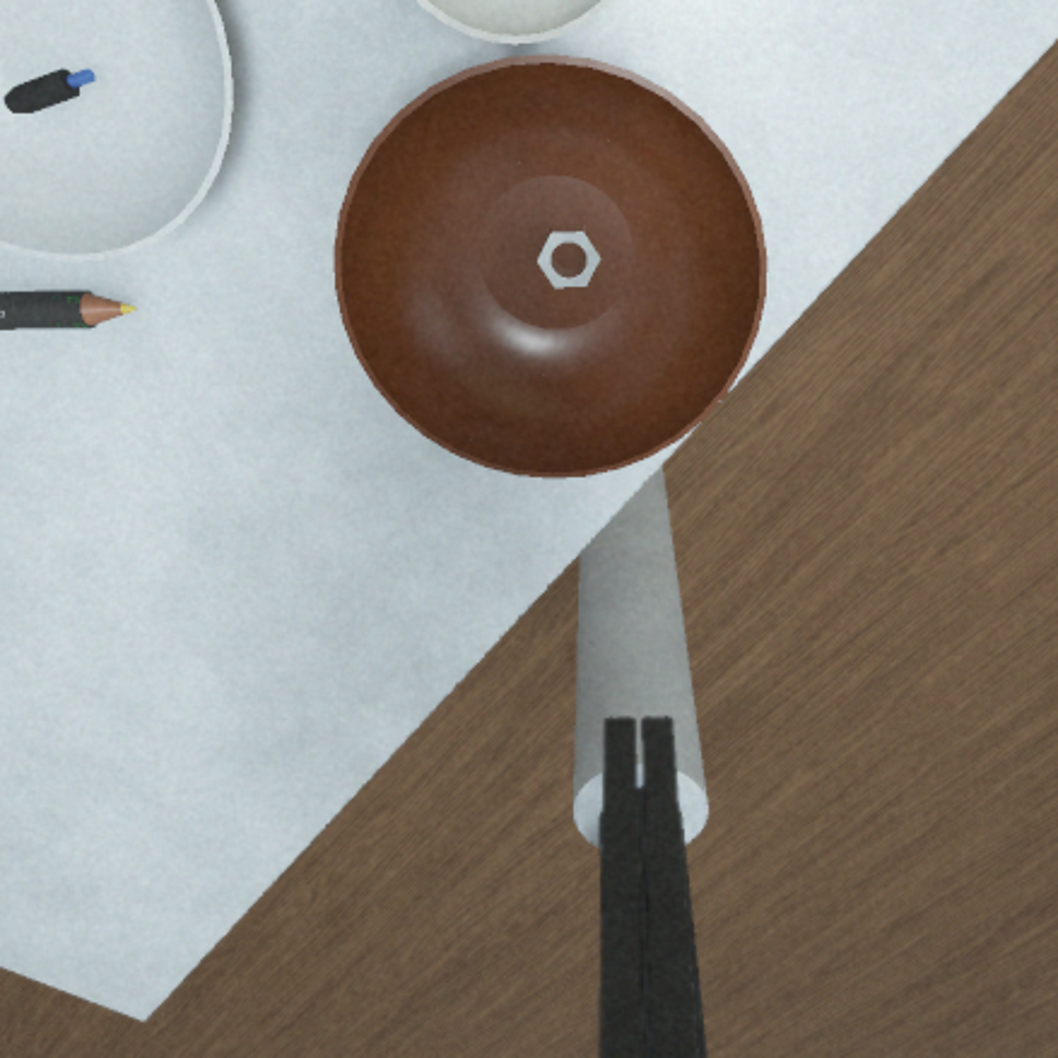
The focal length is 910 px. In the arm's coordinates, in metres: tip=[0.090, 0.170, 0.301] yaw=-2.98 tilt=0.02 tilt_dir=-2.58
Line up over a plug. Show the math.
Plug: at (46, 90)
Where the gripper would land: (607, 196)
Error right in the picture: about -0.238 m
Error up in the picture: about 0.057 m
Picture right, in the arm's axes = (cos(yaw), sin(yaw)) = (cos(-2.98), sin(-2.98)) = (-0.987, -0.161)
Picture up, in the arm's axes = (-sin(yaw), cos(yaw)) = (0.161, -0.987)
Move = error right * picture right + error up * picture up = -0.238 * (-0.987, -0.161) + 0.057 * (0.161, -0.987) = (0.244, -0.018) m
Goal = tip + move = (0.090, 0.170) + (0.244, -0.018) = (0.334, 0.152) m
Length of the move = sqrt(0.244^2 + (-0.018)^2) = 0.245 m
Lined up to begin with (within 0.02 m)? 0.245 >= 0.02, so no
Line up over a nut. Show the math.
Nut: at (574, 237)
Where the gripper would land: (607, 196)
Error right in the picture: about -0.016 m
Error up in the picture: about -0.015 m
Picture right, in the arm's axes = (cos(yaw), sin(yaw)) = (cos(-2.98), sin(-2.98)) = (-0.987, -0.161)
Picture up, in the arm's axes = (-sin(yaw), cos(yaw)) = (0.161, -0.987)
Move = error right * picture right + error up * picture up = -0.016 * (-0.987, -0.161) + (-0.015) * (0.161, -0.987) = (0.013, 0.017) m
Goal = tip + move = (0.090, 0.170) + (0.013, 0.017) = (0.103, 0.187) m
Length of the move = sqrt(0.013^2 + 0.017^2) = 0.021 m
Lined up to begin with (within 0.02 m)? 0.021 >= 0.02, so no
